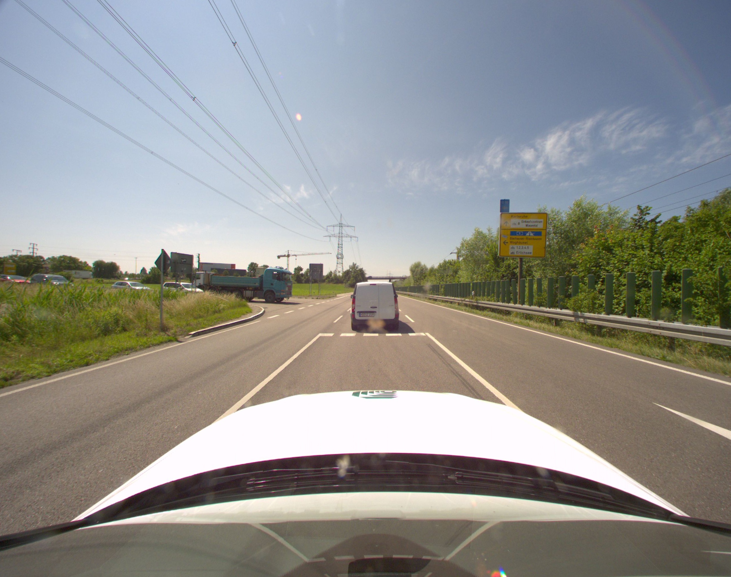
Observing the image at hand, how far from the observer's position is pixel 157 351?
6.95 m

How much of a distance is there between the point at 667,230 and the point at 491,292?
7575 millimetres

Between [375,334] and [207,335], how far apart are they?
18.4 feet

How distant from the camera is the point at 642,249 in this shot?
10.2 m

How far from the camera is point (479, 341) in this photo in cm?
771

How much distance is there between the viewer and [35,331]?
23.3 feet

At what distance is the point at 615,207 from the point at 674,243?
722cm

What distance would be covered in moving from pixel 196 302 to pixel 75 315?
6315 mm

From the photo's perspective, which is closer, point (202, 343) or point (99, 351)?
point (99, 351)

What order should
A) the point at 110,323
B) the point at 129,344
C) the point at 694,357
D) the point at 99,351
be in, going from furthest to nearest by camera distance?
the point at 110,323 > the point at 129,344 > the point at 99,351 > the point at 694,357

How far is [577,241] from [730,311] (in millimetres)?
11024

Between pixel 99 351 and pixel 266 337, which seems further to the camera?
pixel 266 337

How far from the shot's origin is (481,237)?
24.9 meters

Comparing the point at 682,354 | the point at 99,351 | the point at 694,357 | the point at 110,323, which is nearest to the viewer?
the point at 694,357

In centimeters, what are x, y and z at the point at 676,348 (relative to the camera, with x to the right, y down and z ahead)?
(712, 142, 636)

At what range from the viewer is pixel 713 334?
5.37m

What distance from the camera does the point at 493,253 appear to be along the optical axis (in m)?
21.1

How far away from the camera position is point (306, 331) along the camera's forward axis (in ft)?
31.9

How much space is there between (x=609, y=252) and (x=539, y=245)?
4.21m

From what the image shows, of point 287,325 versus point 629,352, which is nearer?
point 629,352

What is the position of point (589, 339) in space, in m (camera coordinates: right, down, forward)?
(6.23, 1.49, 7.77)

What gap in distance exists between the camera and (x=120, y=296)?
11036mm

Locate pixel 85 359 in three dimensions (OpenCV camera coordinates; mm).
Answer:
(-6039, 1510, 5782)
